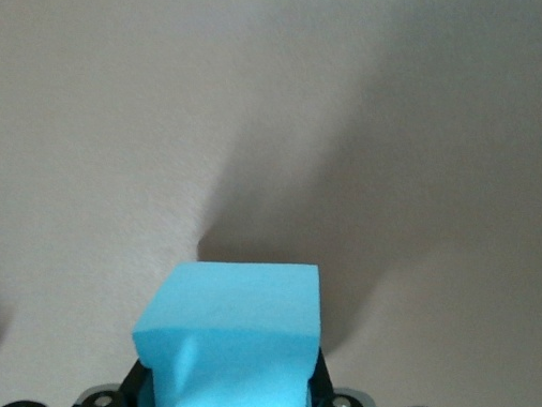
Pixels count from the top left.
The light blue block at pixel (234, 323) is at a depth of 13 centimeters.
The depth of the spot at pixel (354, 87) is 18 centimeters.
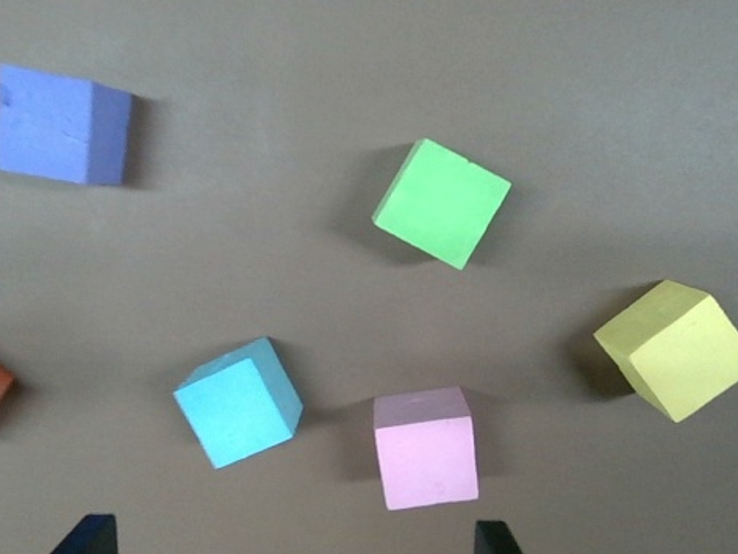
The pink block at pixel (424, 448) is at a depth of 39 centimeters.
The depth of the light blue block at pixel (238, 401) is 39 centimeters.
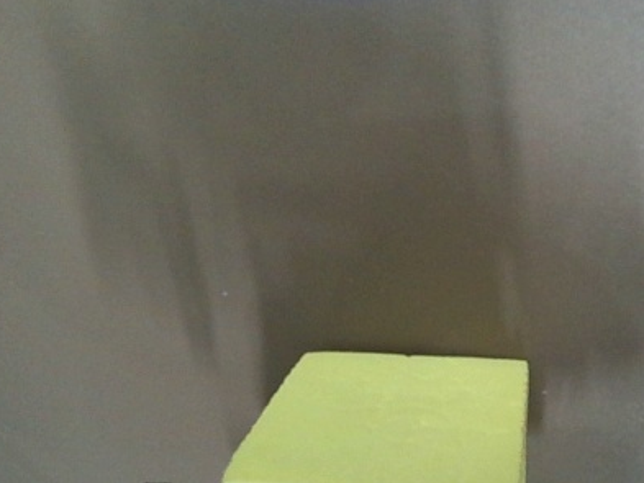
The spot at pixel (195, 226) is at a depth of 19 centimeters.
The depth of the spot at pixel (561, 269) is 15 centimeters.
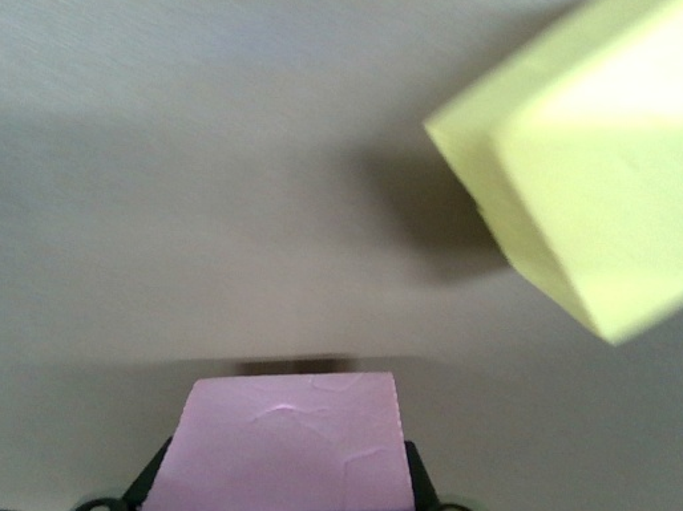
The yellow block at pixel (599, 158) is at a depth of 11 centimeters.
The depth of the spot at pixel (392, 81) is 16 centimeters.
